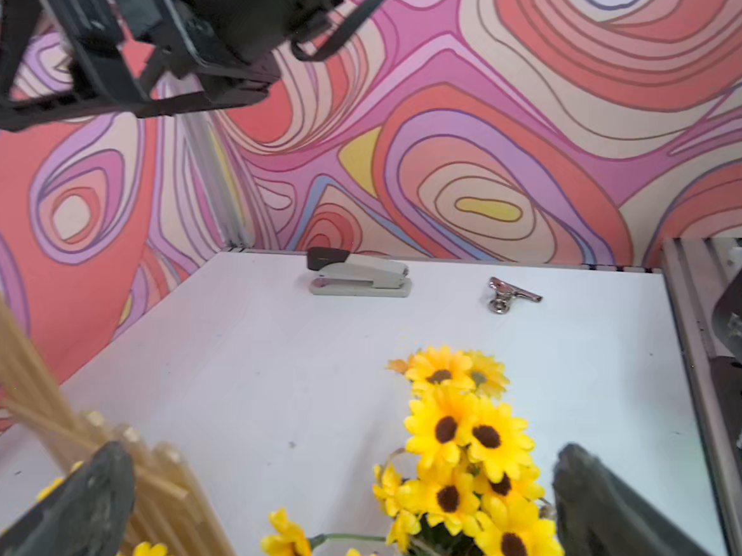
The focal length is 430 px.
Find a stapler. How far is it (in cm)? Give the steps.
Position in the image: (348, 273)
Endpoints: (313, 271), (407, 273)
Size in the image = √((407 − 313)² + (273 − 271)²) = 94 px
True size ≈ 13.6 cm
Distance = focal length × true size ÷ size in the image = 430 × 13.6 ÷ 94 = 62.2 cm
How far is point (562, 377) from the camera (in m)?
0.402
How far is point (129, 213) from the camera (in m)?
0.729
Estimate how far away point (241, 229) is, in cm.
90.5
